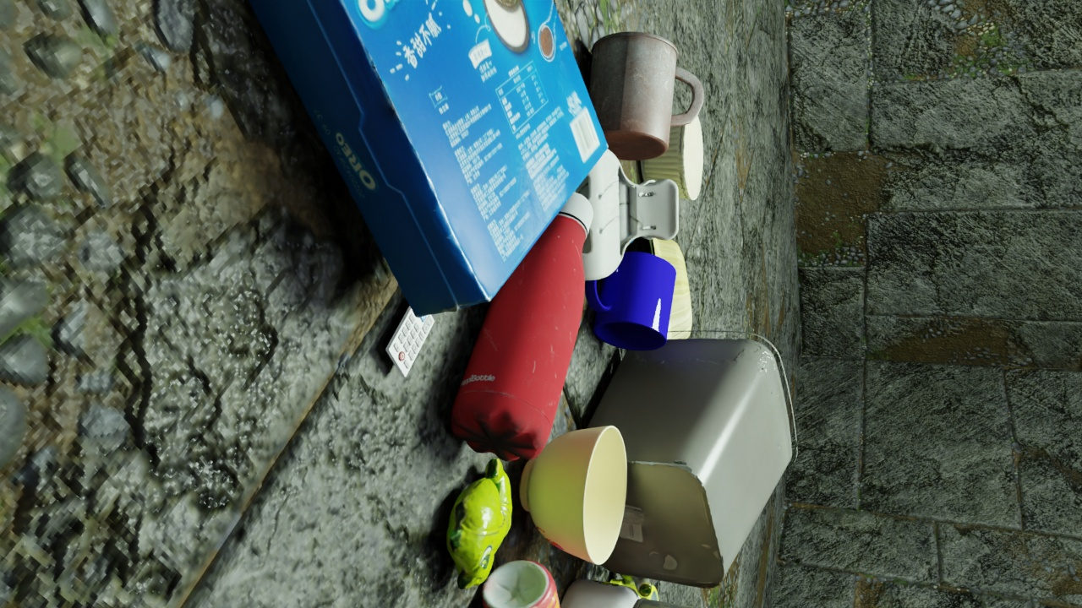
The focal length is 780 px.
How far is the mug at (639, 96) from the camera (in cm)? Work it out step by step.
Opposite edges: (643, 32), (643, 160)
Physical span across the line of sight ≈ 13.2 cm
Apparent span = 160 − 32 = 128 px
Depth = focal length × physical span / apparent span = 780 × 13.2 / 128 = 80.4 cm
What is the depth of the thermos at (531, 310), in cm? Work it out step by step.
Opposite edges: (576, 193), (498, 457)
Physical span across the line of sight ≈ 21.9 cm
Apparent span = √((576 − 498)² + (457 − 193)²) = 275 px
Depth = focal length × physical span / apparent span = 780 × 21.9 / 275 = 62.1 cm
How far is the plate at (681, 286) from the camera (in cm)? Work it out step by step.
Opposite edges: (666, 239), (683, 339)
Physical span across the line of sight ≈ 12.9 cm
Apparent span = √((683 − 666)² + (339 − 239)²) = 101 px
Depth = focal length × physical span / apparent span = 780 × 12.9 / 101 = 99.6 cm
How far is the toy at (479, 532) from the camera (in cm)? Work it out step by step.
Opposite edges: (506, 473), (457, 583)
Physical span across the line of sight ≈ 9.1 cm
Apparent span = √((506 − 457)² + (583 − 473)²) = 120 px
Depth = focal length × physical span / apparent span = 780 × 9.1 / 120 = 59.1 cm
